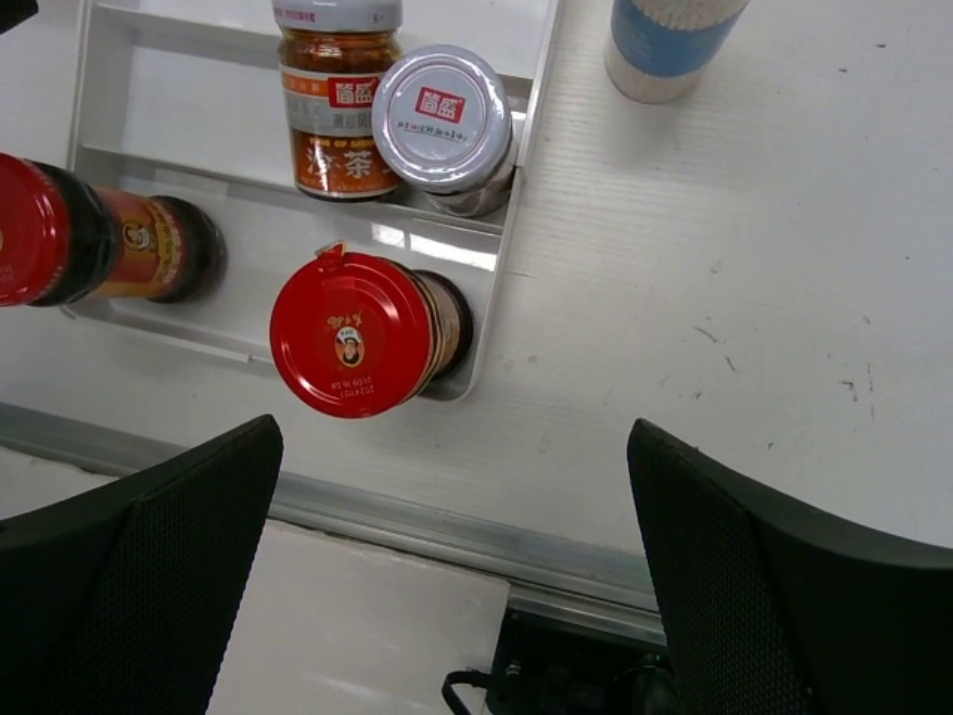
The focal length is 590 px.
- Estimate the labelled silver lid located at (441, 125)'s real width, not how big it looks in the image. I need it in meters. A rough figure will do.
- 0.06 meters
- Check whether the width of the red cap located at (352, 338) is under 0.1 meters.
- yes
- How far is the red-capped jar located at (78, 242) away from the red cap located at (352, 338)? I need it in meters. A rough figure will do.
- 0.14 meters
